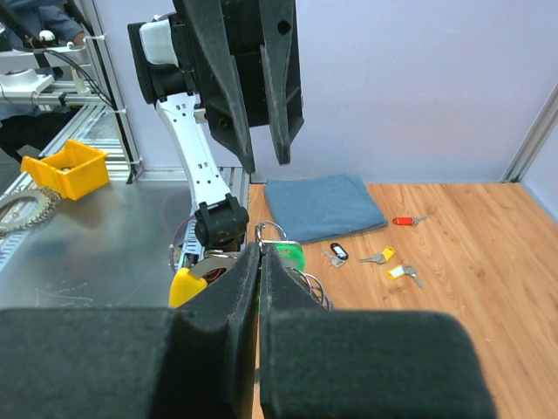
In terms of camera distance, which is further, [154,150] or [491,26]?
[154,150]

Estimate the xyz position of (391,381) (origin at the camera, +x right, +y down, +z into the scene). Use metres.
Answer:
(0.010, 0.015, 0.029)

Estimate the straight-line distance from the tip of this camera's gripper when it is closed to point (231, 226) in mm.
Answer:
427

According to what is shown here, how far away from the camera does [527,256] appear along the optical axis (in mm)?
700

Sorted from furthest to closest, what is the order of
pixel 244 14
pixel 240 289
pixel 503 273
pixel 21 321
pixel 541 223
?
1. pixel 541 223
2. pixel 503 273
3. pixel 244 14
4. pixel 240 289
5. pixel 21 321

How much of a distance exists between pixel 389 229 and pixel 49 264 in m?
0.706

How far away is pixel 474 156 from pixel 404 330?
1018 mm

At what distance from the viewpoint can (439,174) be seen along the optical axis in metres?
0.934

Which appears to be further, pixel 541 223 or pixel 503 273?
pixel 541 223

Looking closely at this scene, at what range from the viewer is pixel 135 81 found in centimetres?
74.3

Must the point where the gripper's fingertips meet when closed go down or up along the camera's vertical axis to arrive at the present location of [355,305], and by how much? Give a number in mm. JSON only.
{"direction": "down", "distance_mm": 157}

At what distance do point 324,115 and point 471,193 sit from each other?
1.381ft

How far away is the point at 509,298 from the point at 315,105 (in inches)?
22.02

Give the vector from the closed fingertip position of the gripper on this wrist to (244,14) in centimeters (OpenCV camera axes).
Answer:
(-1.2, -13.3, 4.9)

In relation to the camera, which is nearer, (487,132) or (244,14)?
(244,14)

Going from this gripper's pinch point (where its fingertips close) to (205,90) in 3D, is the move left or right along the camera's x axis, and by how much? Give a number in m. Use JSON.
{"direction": "left", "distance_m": 0.041}

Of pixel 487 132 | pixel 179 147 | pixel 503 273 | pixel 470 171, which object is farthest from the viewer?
pixel 470 171

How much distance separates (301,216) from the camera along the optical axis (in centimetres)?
75.6

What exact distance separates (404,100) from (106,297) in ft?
2.482

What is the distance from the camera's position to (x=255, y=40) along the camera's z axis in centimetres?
20.4

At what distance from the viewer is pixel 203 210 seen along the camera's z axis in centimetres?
55.6

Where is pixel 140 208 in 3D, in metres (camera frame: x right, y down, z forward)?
(-0.316, 0.002, 0.788)

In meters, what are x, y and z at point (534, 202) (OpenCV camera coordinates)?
(0.639, -0.011, 0.829)

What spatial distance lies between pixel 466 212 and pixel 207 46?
2.571 ft

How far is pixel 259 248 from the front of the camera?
0.454 ft

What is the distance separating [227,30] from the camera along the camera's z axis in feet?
0.650

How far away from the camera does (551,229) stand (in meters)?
0.761
